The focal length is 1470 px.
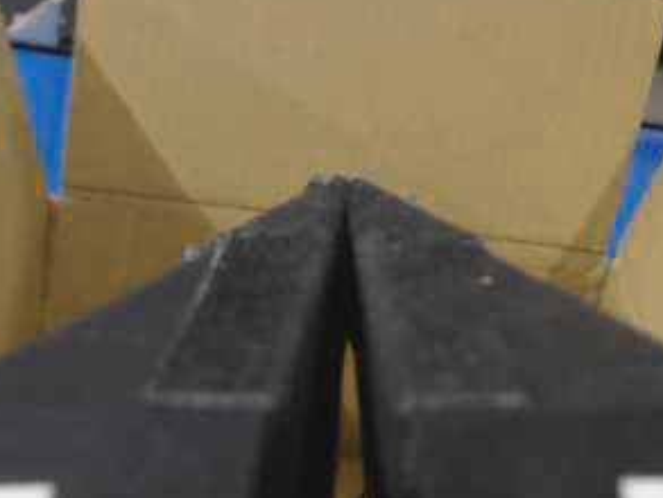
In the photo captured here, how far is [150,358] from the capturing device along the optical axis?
0.11 metres

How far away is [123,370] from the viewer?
0.10m

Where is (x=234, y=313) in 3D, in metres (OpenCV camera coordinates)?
(-0.007, 0.005, 0.109)

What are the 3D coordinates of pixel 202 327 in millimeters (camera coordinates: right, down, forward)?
(-10, 6, 112)

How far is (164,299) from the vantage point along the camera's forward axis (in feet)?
0.39

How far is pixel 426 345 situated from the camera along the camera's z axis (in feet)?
0.33

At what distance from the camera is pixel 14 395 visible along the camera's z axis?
0.10 metres

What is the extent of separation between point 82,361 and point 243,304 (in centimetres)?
1.3

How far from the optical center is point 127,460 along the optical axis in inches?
3.54

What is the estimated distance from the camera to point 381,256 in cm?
12.4

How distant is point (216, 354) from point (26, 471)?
0.02 meters

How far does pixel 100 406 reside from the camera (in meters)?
0.10

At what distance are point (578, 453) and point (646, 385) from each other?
0.039 ft

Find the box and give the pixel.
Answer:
[363, 82]
